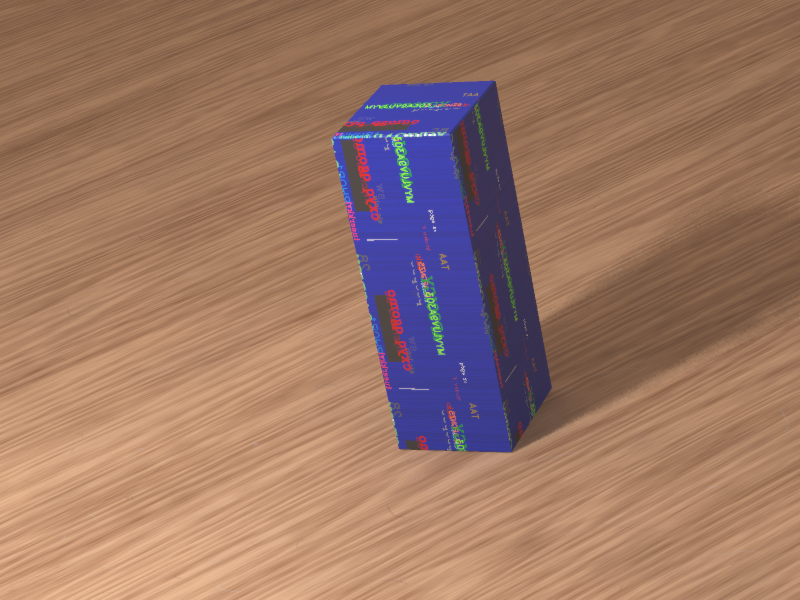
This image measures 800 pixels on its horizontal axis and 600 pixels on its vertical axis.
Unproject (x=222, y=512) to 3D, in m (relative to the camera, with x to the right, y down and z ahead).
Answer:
(-0.098, 0.117, 1.302)

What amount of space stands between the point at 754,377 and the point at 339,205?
430 mm

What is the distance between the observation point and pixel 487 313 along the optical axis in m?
1.266

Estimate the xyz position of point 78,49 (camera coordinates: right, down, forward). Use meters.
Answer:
(-0.286, -0.223, 2.096)

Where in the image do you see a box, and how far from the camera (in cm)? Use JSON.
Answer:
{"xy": [444, 265], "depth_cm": 125.8}

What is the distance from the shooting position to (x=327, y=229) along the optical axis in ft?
5.342

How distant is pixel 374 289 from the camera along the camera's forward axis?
4.205ft

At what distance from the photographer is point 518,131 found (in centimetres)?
172.4

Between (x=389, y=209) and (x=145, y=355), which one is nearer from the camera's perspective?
(x=389, y=209)

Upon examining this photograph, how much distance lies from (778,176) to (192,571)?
0.529 meters

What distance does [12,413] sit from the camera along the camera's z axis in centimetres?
146.3

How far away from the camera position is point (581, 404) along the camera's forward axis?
52.56 inches

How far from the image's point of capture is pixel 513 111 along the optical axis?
5.779 ft

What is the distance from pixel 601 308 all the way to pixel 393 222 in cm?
22.7

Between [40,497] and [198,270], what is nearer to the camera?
[40,497]

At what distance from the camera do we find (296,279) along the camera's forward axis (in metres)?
1.563

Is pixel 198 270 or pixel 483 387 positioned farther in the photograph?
pixel 198 270

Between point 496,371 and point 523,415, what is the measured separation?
4.8 cm
